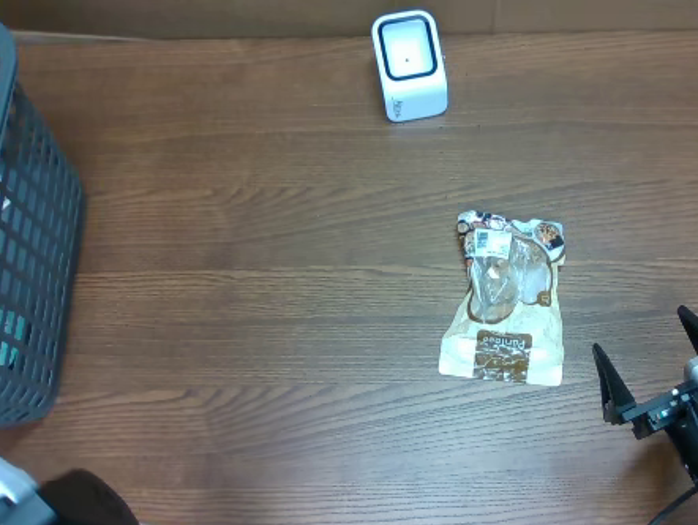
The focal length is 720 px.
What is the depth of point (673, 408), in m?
0.676
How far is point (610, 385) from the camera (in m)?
0.699
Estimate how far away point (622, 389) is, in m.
0.692
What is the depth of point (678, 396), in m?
0.680
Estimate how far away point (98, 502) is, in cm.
45.8
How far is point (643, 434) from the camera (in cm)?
69.6
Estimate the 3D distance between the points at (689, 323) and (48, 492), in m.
0.591
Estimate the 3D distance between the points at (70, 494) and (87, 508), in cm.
1.4
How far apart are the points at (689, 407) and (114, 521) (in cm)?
49.6
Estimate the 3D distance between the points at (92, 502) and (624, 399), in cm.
46.1
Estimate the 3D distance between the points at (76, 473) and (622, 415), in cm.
46.1
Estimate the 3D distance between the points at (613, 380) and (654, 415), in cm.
5.0
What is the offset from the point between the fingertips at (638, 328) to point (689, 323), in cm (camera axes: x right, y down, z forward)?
5.2, -0.5, 0.0
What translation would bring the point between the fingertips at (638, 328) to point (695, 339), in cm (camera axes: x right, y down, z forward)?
5.9, 1.1, 0.1
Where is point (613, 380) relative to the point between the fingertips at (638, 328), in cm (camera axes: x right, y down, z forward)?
-3.6, 4.8, -3.9
